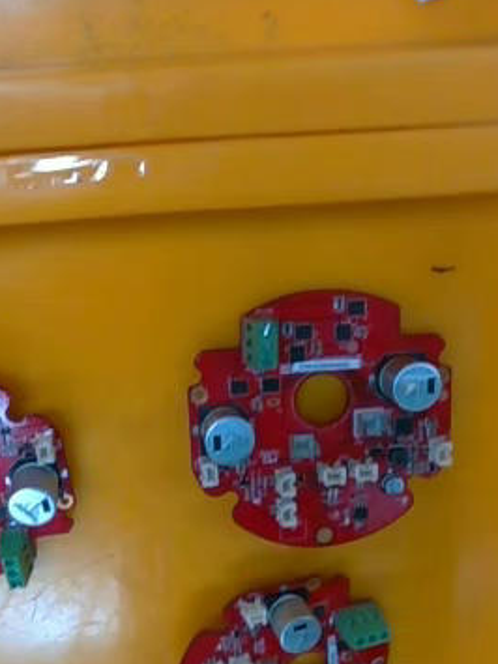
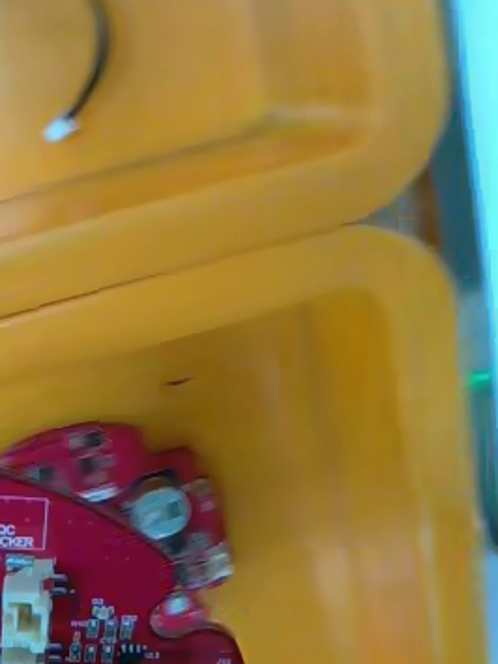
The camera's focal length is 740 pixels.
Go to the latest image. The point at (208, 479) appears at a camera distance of 24.5 centimetres.
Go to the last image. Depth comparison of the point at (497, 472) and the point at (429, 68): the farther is the point at (497, 472).
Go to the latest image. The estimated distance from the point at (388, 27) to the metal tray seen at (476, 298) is 10.7 centimetres.
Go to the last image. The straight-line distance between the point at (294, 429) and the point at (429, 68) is 12.7 centimetres.
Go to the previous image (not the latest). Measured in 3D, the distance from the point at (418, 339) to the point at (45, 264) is 12.7 centimetres.
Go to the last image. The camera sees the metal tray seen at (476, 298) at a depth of 24.2 centimetres.
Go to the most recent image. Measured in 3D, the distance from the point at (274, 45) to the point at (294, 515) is 15.2 centimetres.
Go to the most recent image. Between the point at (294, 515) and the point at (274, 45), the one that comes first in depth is the point at (274, 45).
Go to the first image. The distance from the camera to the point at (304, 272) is 25.0 centimetres.
